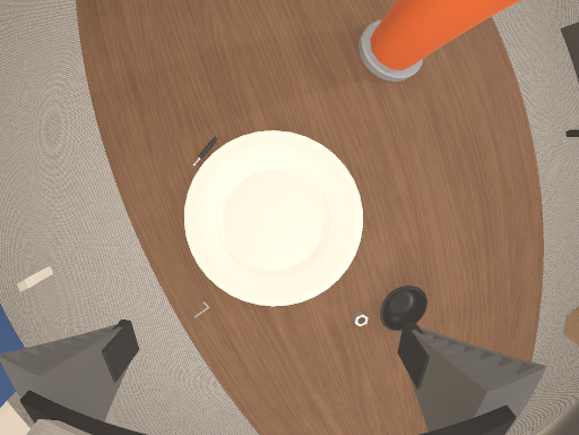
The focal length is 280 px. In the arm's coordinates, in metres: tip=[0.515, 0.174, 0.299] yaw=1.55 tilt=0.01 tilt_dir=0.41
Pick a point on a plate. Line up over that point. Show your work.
Plate: at (273, 218)
Where the gripper would land: (278, 214)
Offset right in the picture: about -0.008 m
Offset up in the picture: about -0.005 m
Picture right, in the arm's axes = (cos(yaw), sin(yaw)) = (cos(1.55), sin(1.55)) = (0.021, 1.000)
Picture up, in the arm's axes = (-sin(yaw), cos(yaw)) = (-1.000, 0.021)
Move = offset right * picture right + offset up * picture up = -0.008 * (0.021, 1.000) + (-0.005) * (-1.000, 0.021) = (0.005, -0.008) m
Goal = tip + move = (0.515, 0.174) + (0.005, -0.008) = (0.520, 0.166) m
Length of the move = sqrt(0.005^2 + (-0.008)^2) = 0.009 m
Lined up already (within 0.02 m)? 0.009 < 0.02, so yes
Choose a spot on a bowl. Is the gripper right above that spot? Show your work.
Bowl: at (403, 307)
Where the gripper would land: (278, 214)
Offset right in the picture: about 0.190 m
Offset up in the picture: about -0.149 m
Picture right, in the arm's axes = (cos(yaw), sin(yaw)) = (cos(1.55), sin(1.55)) = (0.021, 1.000)
Picture up, in the arm's axes = (-sin(yaw), cos(yaw)) = (-1.000, 0.021)
Move = offset right * picture right + offset up * picture up = 0.190 * (0.021, 1.000) + (-0.149) * (-1.000, 0.021) = (0.153, 0.187) m
Goal = tip + move = (0.515, 0.174) + (0.153, 0.187) = (0.668, 0.361) m
Length of the move = sqrt(0.153^2 + 0.187^2) = 0.242 m
Lined up (within 0.02 m)? 0.242 >= 0.02, so no
